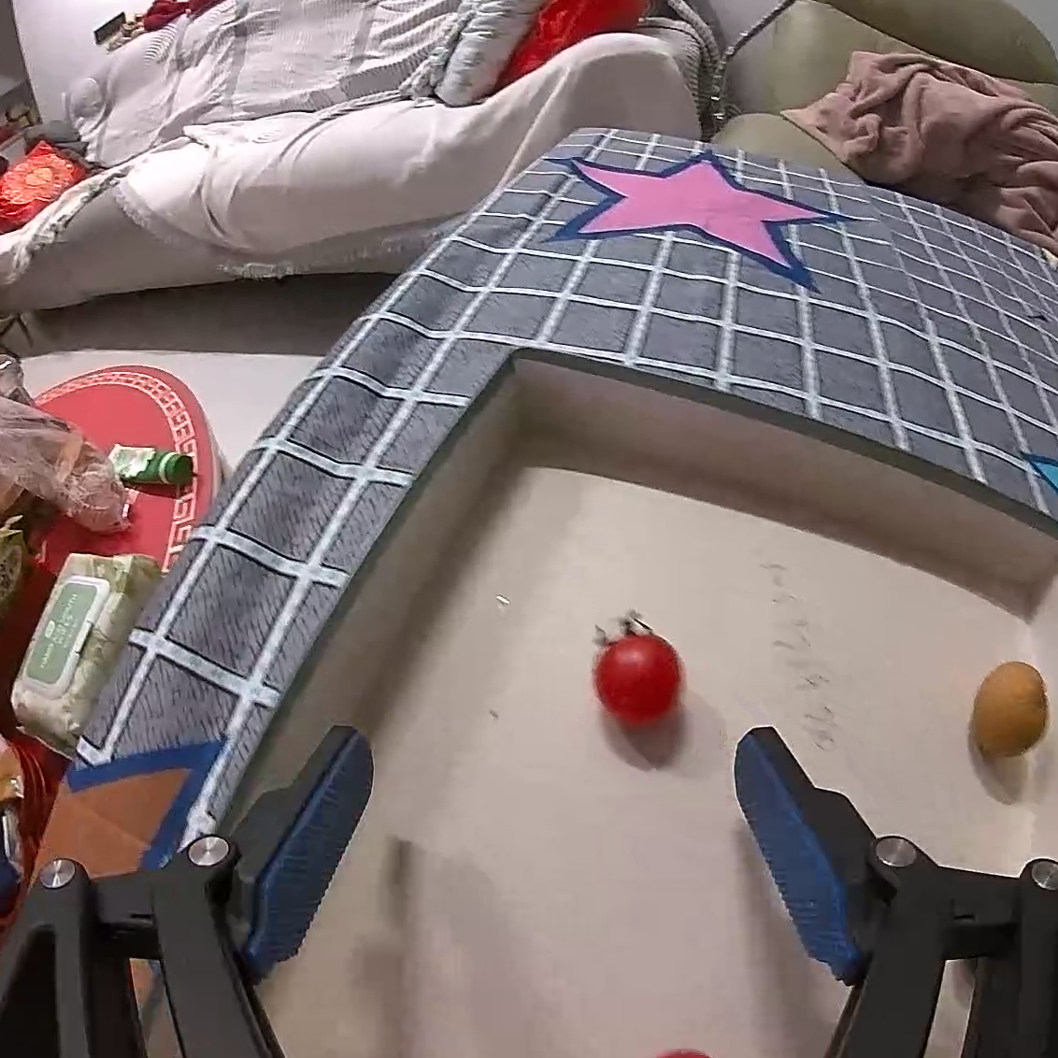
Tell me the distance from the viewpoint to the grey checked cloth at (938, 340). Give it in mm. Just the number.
244
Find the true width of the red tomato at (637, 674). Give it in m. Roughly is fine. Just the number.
0.02
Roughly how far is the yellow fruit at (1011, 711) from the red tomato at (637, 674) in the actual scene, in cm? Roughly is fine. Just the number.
11
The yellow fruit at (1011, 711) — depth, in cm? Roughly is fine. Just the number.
12
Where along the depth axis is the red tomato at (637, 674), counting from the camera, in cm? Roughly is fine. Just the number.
13
